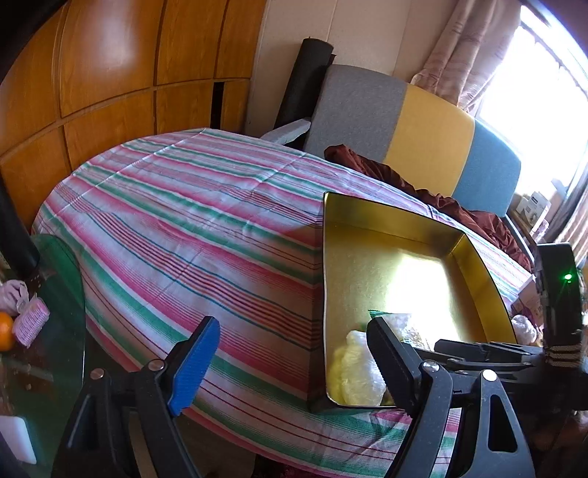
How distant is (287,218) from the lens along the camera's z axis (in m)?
0.336

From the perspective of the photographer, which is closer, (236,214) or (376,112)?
(236,214)

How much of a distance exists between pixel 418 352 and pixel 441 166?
3.327 ft

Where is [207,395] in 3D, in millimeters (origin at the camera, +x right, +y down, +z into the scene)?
(-70, 114, 152)

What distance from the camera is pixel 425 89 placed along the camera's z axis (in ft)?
2.517

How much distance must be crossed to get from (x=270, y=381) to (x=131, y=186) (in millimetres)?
414

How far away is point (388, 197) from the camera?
18.05 inches

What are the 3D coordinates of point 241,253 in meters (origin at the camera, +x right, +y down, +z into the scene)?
(-0.062, -0.004, 0.272)

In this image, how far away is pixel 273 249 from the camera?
0.288 m

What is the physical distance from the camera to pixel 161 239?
26.3 centimetres

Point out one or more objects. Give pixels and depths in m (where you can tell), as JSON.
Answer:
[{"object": "striped sheet", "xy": [191, 220], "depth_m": 0.300}, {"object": "pink packet", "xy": [31, 325]}, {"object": "glass side table", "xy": [47, 331]}, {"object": "maroon cloth", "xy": [441, 202], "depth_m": 0.499}]

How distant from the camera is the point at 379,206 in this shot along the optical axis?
322 mm

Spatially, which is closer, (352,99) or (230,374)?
(230,374)

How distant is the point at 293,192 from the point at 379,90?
2.722ft

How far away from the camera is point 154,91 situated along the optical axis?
0.538 metres

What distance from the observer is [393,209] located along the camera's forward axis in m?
0.321

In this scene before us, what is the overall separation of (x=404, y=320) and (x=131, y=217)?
0.393 m

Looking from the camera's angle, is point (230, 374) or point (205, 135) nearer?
point (230, 374)
